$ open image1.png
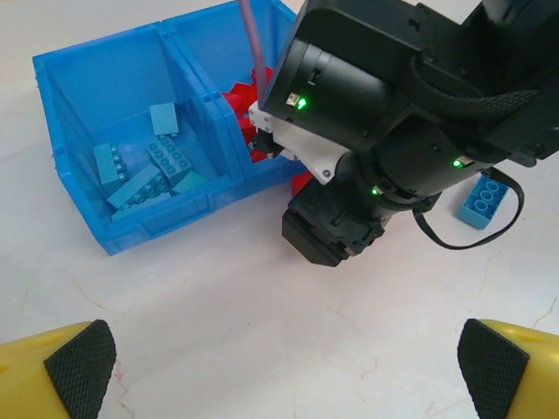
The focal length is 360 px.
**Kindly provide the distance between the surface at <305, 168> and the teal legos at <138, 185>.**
~0.183 m.

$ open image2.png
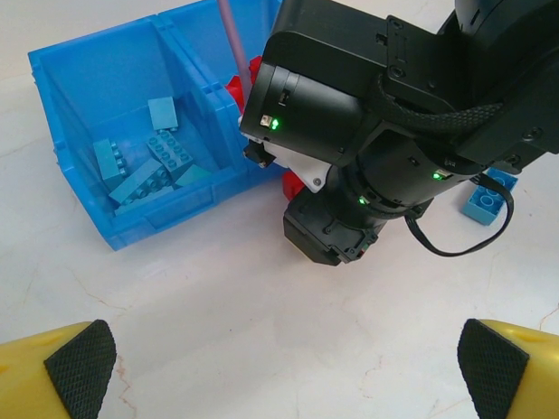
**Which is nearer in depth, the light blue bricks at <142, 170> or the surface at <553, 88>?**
The surface at <553, 88>.

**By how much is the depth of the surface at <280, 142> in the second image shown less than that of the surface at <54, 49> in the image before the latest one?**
0.368 m.

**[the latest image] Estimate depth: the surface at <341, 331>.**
~0.322 m.

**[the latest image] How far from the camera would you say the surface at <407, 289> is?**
~0.341 m.

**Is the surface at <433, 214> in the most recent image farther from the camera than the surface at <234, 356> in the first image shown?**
Yes.

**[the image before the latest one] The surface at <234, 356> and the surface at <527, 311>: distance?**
~0.277 m.

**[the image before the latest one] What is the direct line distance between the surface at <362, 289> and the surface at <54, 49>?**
~0.580 m.

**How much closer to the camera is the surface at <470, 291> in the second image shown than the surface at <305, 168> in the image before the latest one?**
0.058 m.

